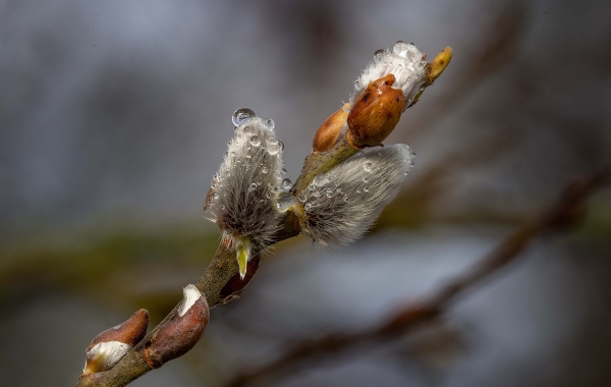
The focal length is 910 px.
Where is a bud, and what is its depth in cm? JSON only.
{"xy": [248, 186], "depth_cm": 9.7}
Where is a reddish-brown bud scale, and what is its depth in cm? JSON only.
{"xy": [177, 334], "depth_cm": 9.5}
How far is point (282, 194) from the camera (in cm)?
9.8
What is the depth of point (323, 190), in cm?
9.7
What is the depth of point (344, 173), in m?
0.10
